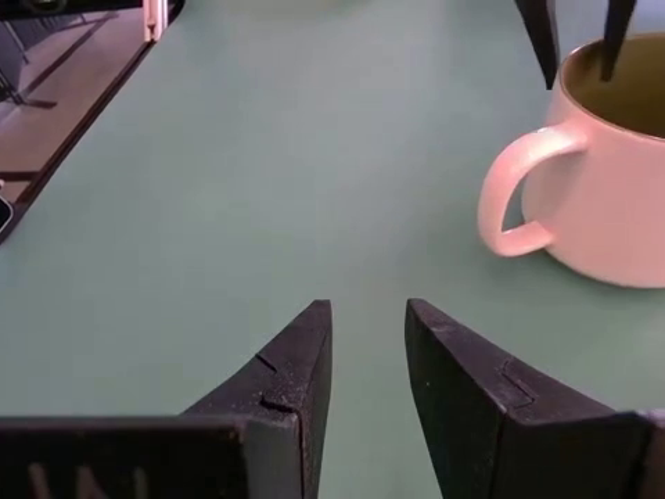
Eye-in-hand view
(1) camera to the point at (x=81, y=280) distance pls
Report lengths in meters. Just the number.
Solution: 0.274
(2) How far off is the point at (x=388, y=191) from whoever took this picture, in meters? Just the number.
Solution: 0.291
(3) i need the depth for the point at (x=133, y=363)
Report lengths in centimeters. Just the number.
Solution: 23.0
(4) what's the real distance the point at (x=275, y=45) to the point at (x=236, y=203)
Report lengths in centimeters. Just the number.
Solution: 23.5
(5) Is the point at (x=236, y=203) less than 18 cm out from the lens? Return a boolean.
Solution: False
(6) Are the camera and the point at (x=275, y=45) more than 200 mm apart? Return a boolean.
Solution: True
